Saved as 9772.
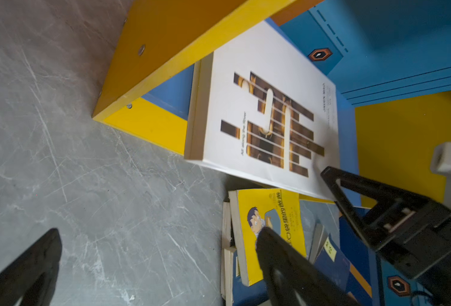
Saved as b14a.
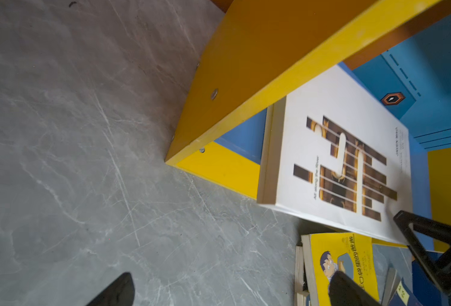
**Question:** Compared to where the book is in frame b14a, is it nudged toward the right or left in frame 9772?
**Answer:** Left

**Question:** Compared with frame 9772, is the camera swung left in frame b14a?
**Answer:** Yes

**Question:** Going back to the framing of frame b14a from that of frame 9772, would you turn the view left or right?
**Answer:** Left

